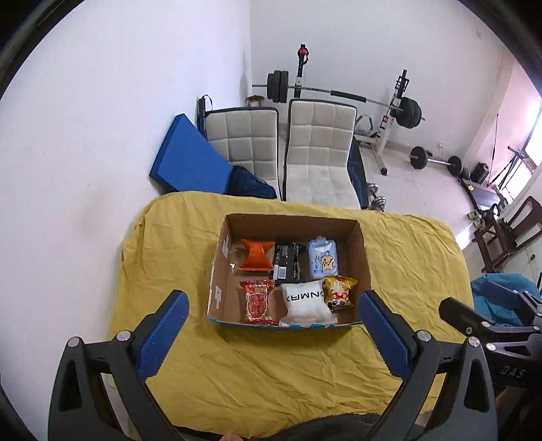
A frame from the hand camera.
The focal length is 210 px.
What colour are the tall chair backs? White with dark edges
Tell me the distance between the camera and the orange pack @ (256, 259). about 48.7 cm
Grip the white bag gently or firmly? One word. Gently
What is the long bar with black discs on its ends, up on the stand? It is a barbell resting on a rack.
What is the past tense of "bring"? The past tense of "bring" is "brought".
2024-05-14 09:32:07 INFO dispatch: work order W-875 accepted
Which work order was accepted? The accepted work order was W-875.
